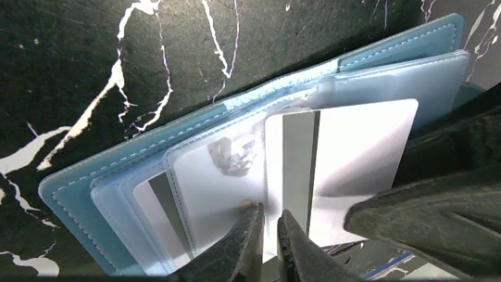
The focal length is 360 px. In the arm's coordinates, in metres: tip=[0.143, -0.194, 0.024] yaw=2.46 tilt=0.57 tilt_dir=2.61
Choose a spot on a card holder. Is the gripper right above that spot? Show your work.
Card holder: at (67, 190)
Going straight down, the gripper lands at: (267, 211)
Error right in the image ≈ -0.060 m
Error up in the image ≈ 0.044 m
Image right, in the arm's axes = (cos(yaw), sin(yaw)) = (cos(2.46), sin(2.46)) = (-0.777, 0.630)
Image up, in the arm's axes = (-sin(yaw), cos(yaw)) = (-0.630, -0.777)
Move = error right × image right + error up × image up = -0.060 × (-0.777, 0.630) + 0.044 × (-0.630, -0.777) = (0.019, -0.072) m
Target = tip + move = (0.143, -0.194) + (0.019, -0.072) = (0.162, -0.266) m
Distance to move = √(0.019² + (-0.072)²) = 0.074 m
Lined up (within 0.02 m)? 0.074 ≥ 0.02, so no
